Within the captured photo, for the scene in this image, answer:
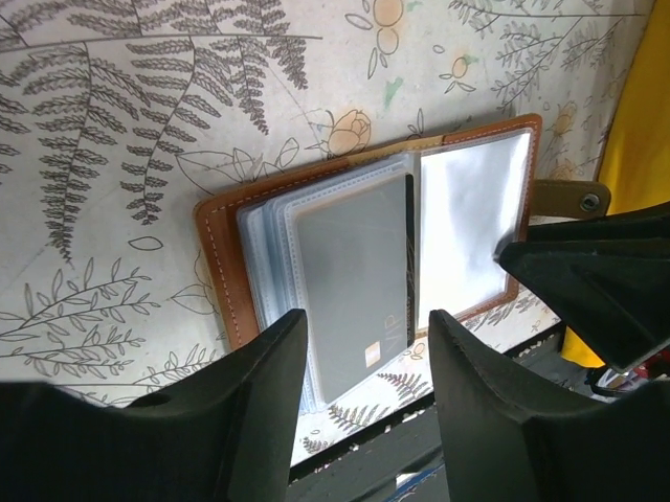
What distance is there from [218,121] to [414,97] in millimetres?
77

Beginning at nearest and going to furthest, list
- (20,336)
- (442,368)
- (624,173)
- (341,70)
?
(442,368) → (20,336) → (341,70) → (624,173)

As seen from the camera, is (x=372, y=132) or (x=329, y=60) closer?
(x=329, y=60)

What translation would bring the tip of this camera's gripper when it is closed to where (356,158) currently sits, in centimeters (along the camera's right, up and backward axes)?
(-0.3, 5.5, -1.9)

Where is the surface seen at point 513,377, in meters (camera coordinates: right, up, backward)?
(0.035, -0.025, -0.084)

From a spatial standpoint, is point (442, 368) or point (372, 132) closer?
point (442, 368)

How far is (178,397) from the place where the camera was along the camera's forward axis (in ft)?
0.252

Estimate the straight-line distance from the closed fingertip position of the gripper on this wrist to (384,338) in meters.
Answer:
0.057

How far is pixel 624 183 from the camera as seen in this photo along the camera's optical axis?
0.265 m

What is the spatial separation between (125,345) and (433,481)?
0.242 meters

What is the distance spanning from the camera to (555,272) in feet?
0.678

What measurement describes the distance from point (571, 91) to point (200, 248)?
20.2cm

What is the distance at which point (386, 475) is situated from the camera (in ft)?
0.877

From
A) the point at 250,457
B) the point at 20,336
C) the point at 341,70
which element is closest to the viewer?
the point at 250,457

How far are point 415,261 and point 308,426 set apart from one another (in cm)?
9.2

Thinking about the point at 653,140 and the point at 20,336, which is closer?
the point at 20,336

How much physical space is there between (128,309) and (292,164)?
0.069 metres

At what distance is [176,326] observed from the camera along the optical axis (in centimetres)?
15.6

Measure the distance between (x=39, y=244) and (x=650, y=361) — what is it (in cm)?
24.1

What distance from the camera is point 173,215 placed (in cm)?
14.1

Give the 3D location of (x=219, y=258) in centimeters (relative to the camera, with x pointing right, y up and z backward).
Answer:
(-3.7, -0.3, -15.0)

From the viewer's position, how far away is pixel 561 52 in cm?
21.0

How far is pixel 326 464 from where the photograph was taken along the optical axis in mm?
231

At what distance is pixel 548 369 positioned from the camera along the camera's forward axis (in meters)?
0.344

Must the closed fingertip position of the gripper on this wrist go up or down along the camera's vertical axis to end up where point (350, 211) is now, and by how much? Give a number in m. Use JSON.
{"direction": "up", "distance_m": 0.034}

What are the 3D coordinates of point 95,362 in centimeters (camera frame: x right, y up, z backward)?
(-7.4, -3.5, -14.5)

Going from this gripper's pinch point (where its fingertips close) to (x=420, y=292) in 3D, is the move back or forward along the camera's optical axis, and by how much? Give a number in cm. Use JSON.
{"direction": "forward", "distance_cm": 5.7}
